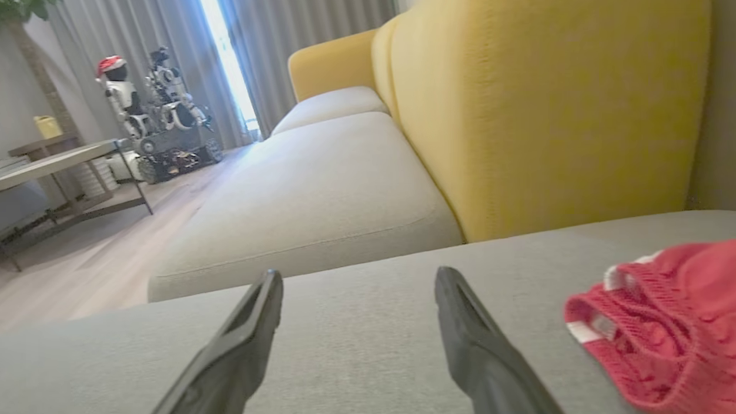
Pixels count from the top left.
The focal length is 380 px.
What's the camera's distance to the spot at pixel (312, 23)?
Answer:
I'd estimate 11.5 ft.
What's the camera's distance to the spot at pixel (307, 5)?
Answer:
I'd estimate 11.4 ft.
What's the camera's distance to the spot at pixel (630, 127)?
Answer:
I'd estimate 1.7 ft.
